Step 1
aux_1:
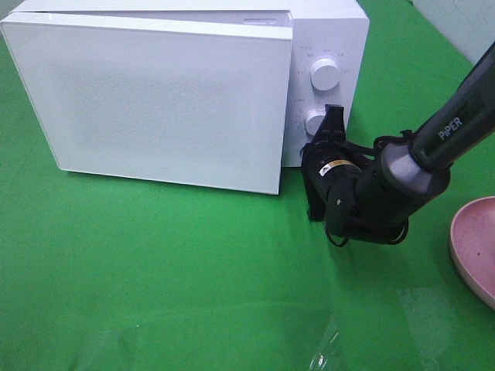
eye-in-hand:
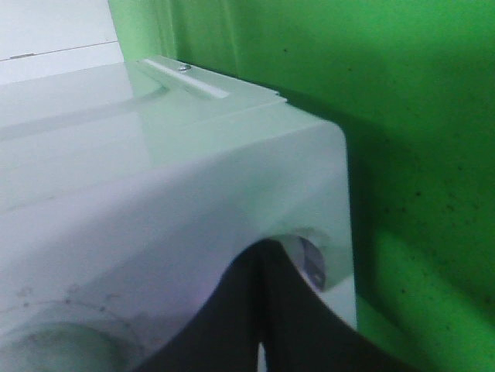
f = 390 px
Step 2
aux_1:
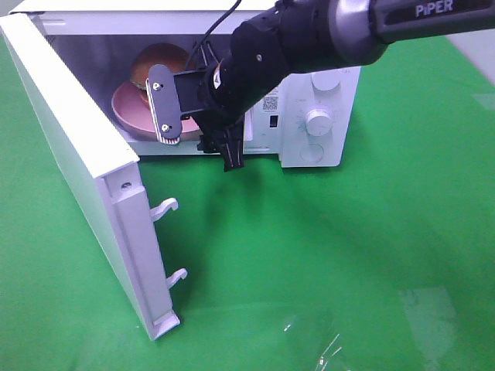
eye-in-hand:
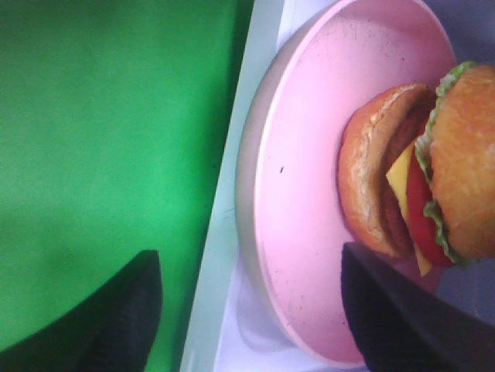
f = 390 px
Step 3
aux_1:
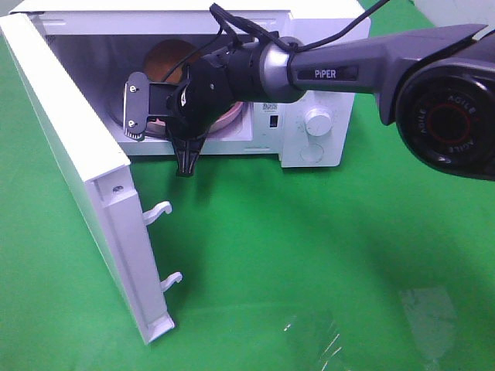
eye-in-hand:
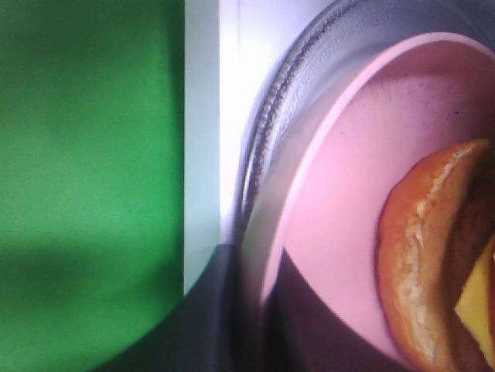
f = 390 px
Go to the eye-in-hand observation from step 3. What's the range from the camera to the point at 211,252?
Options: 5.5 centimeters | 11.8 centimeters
11.8 centimeters
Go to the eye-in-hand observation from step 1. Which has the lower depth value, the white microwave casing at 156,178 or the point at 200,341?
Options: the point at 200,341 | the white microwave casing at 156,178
the point at 200,341
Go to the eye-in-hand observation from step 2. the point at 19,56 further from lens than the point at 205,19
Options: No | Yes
No
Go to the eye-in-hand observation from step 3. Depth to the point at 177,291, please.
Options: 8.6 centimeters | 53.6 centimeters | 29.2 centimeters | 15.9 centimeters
15.9 centimeters
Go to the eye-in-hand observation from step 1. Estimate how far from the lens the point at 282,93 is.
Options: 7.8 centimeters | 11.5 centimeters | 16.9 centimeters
16.9 centimeters
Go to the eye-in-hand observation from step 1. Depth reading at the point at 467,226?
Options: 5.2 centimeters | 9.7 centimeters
9.7 centimeters
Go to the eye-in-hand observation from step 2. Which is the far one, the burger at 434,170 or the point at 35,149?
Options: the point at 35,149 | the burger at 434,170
the burger at 434,170
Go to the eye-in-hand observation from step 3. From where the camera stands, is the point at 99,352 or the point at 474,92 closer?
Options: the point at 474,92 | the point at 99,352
the point at 99,352
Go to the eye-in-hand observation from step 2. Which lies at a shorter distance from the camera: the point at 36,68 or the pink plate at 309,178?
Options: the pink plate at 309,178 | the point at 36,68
the point at 36,68
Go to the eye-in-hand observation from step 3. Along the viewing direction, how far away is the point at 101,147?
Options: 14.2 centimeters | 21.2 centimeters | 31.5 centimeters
14.2 centimeters
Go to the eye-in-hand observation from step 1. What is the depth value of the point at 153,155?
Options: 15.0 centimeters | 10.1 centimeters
10.1 centimeters
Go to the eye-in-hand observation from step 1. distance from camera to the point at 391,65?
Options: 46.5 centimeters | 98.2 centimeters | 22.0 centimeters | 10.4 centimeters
10.4 centimeters
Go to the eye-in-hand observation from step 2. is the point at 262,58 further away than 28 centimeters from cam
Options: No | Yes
No
